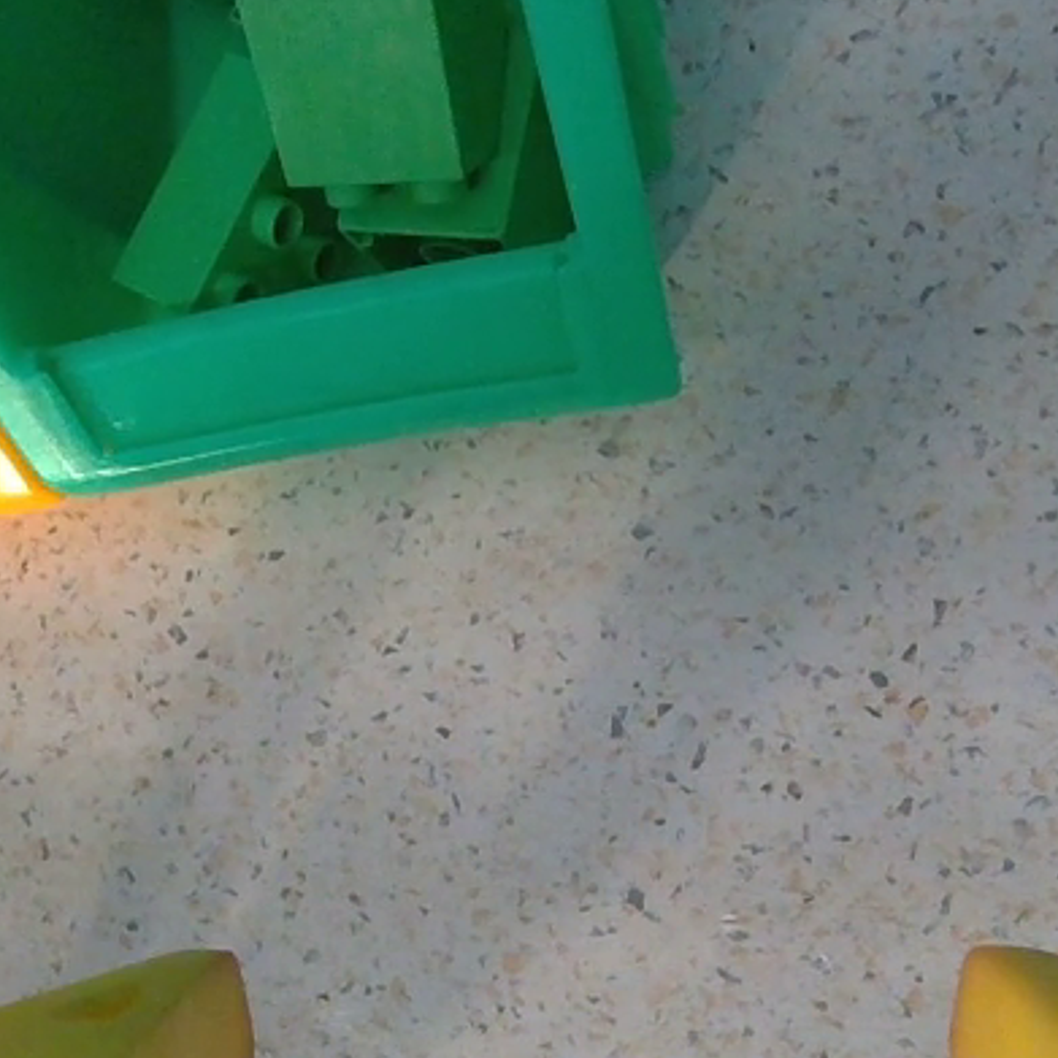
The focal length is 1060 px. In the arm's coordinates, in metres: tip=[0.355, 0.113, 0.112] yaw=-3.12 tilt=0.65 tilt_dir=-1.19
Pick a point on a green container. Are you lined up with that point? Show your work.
Green container: pixel (23, 112)
Where the gripper would land if lowered vertically: (743, 883)
Offset right in the image ≈ -0.115 m
Offset up in the image ≈ 0.137 m
Image right, in the arm's axes = (cos(yaw), sin(yaw)) = (cos(-3.12), sin(-3.12)) = (-1.000, -0.022)
Image up, in the arm's axes = (-sin(yaw), cos(yaw)) = (0.022, -1.000)
Move = offset right · image right + offset up · image up = -0.115 · (-1.000, -0.022) + 0.137 · (0.022, -1.000) = (0.118, -0.134) m
Goal = tip + move = (0.355, 0.113) + (0.118, -0.134) = (0.473, -0.021) m
Distance to move = √(0.118² + (-0.134)²) = 0.179 m
Lined up (within 0.02 m)? 0.179 ≥ 0.02, so no
